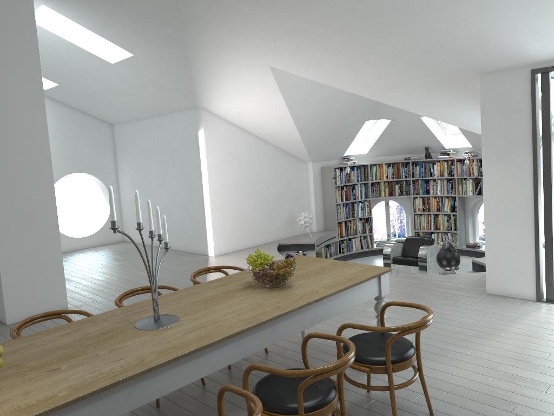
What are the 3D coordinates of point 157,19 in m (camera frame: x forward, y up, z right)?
(5.63, 2.05, -1.41)

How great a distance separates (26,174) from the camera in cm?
568

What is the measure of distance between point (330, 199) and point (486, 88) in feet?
17.2

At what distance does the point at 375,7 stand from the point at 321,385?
136 inches

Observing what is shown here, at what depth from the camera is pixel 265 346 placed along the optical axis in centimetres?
286

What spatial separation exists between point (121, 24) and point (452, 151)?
23.2ft

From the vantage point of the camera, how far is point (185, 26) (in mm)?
5645

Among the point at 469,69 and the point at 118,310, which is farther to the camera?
the point at 469,69

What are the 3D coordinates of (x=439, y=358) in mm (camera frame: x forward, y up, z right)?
(3902, -1343, 1318)

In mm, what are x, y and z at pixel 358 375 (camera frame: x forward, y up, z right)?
(3727, -1409, 637)

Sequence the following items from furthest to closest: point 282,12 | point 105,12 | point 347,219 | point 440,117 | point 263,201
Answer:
point 347,219, point 263,201, point 440,117, point 105,12, point 282,12

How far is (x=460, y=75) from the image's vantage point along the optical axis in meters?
5.36

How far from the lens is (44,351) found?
2.57 meters

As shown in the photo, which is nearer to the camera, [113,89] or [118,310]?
[118,310]

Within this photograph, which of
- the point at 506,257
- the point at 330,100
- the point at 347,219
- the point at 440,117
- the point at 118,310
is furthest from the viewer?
the point at 347,219

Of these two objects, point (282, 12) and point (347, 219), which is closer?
point (282, 12)

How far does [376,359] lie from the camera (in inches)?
114

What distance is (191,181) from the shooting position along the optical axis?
8.71 meters

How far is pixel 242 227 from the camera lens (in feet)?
29.2

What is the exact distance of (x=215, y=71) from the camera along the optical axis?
670 cm

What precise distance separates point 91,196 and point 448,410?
16.2 m

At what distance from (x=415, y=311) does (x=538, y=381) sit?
1.65 metres

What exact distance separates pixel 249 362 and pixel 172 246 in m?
5.64
